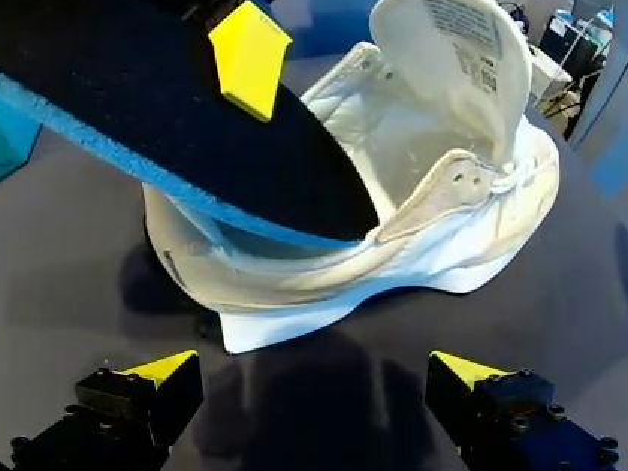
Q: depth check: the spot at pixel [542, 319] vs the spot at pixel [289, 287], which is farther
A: Probably the spot at pixel [542, 319].
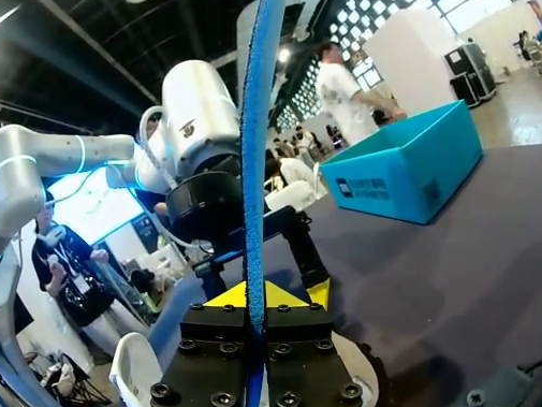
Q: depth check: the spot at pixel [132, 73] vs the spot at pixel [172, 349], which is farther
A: Probably the spot at pixel [132, 73].
